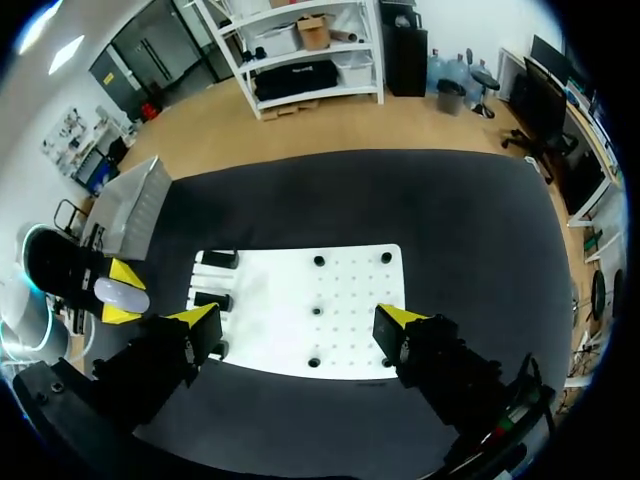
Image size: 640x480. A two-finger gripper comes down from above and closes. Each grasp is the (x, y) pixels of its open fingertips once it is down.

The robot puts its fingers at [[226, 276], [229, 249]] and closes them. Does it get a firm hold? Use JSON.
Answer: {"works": true}

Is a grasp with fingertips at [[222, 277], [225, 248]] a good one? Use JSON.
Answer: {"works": true}

